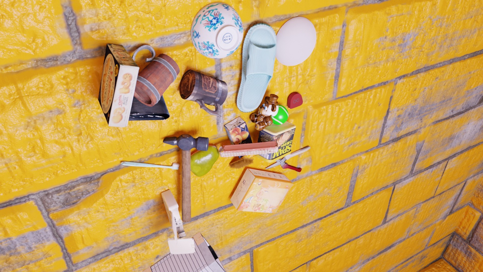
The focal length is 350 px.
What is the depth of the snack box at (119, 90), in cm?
78.3
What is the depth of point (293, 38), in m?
1.015
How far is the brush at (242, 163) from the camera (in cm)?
115.1
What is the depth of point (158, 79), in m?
0.794
